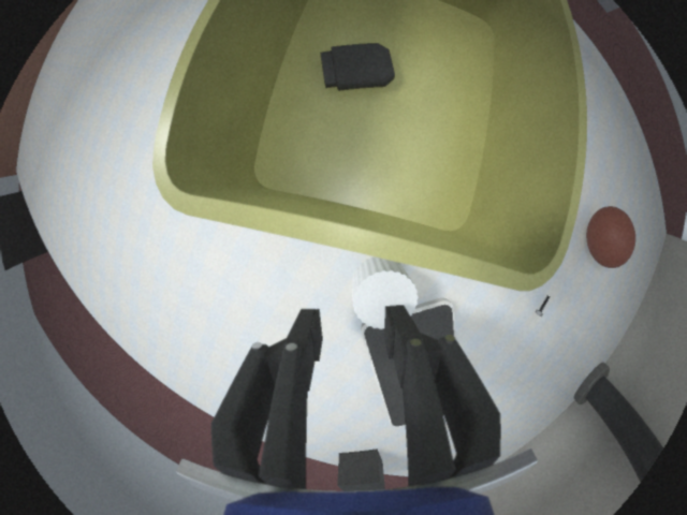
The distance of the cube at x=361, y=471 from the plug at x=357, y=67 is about 0.377 m.
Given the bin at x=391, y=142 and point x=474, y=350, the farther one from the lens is point x=474, y=350.
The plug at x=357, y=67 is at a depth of 0.102 m.
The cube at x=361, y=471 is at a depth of 0.193 m.
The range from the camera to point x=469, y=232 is 0.124 m.
